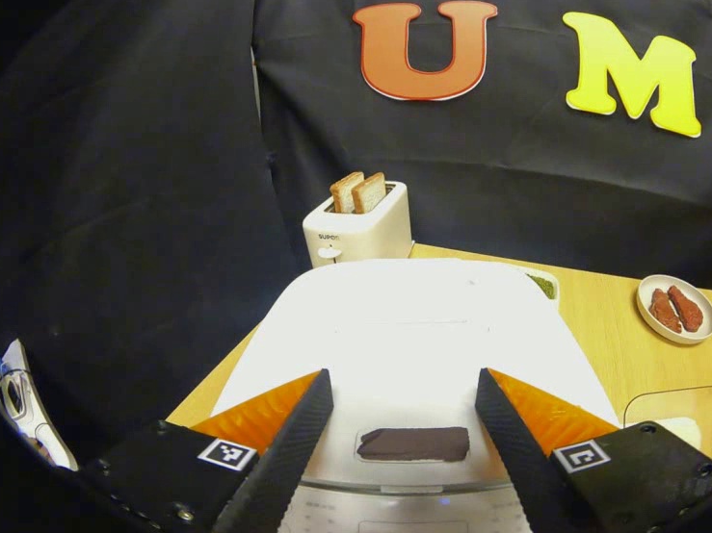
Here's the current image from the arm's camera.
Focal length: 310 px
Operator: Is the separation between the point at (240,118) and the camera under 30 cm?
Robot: no
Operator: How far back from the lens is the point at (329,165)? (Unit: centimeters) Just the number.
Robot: 68.2
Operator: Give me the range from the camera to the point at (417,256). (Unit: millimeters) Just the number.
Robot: 612
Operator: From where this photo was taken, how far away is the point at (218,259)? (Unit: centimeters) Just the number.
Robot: 71.4
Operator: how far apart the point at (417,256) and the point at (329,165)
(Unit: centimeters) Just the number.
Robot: 31.7
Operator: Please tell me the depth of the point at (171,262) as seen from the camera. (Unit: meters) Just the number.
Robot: 0.633
